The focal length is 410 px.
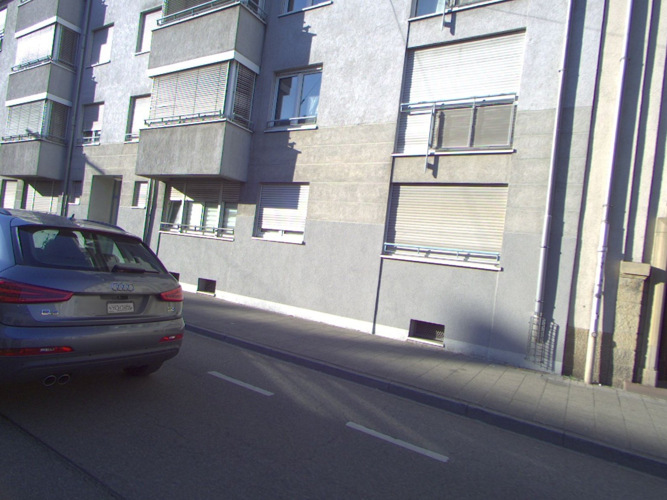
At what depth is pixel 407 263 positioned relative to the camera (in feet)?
26.5

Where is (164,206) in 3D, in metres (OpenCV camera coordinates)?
(-5.04, -1.26, 12.51)

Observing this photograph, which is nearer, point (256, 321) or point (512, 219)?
point (512, 219)

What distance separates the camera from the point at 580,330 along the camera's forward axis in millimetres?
6421

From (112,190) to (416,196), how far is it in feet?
39.8

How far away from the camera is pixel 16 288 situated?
2.82m

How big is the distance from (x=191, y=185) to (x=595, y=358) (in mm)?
10522

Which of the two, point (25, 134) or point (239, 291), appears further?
point (25, 134)

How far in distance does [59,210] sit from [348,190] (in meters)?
12.7

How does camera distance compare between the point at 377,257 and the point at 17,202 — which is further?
the point at 17,202

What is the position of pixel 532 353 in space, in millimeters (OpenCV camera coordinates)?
(3284, 1649, 6674)

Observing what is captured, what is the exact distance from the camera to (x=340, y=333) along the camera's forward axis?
319 inches

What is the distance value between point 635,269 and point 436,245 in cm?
316

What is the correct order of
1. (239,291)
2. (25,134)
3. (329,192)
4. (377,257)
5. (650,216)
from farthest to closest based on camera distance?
1. (25,134)
2. (239,291)
3. (329,192)
4. (377,257)
5. (650,216)

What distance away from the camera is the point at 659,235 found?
19.9 ft

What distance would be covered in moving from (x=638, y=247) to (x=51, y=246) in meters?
7.45

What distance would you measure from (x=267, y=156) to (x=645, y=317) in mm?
8302

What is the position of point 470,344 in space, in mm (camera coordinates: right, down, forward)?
(2456, 1634, 7252)

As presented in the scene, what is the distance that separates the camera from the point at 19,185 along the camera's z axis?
707 inches

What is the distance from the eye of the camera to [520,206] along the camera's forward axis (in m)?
7.04

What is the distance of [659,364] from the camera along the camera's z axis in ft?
19.4

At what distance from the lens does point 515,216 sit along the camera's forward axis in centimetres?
706

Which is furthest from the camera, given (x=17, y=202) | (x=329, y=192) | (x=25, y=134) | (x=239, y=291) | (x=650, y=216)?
(x=17, y=202)
